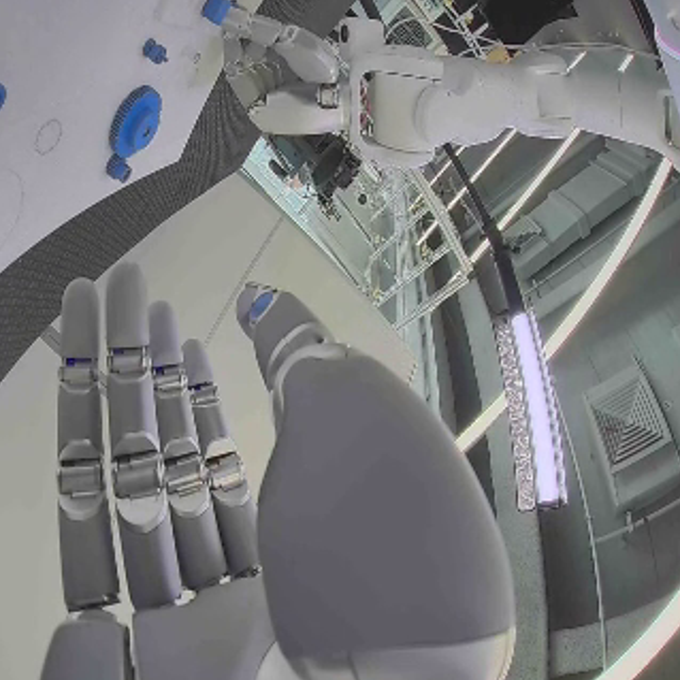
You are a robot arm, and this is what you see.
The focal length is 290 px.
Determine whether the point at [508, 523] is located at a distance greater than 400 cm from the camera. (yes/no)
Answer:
no
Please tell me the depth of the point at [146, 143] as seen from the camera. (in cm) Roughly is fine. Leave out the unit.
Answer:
23
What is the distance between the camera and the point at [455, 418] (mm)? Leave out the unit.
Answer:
2807
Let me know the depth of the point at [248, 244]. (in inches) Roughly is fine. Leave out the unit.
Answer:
54
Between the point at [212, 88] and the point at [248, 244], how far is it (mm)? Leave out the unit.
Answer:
1090
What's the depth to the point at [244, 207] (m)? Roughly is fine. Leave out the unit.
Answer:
1.31
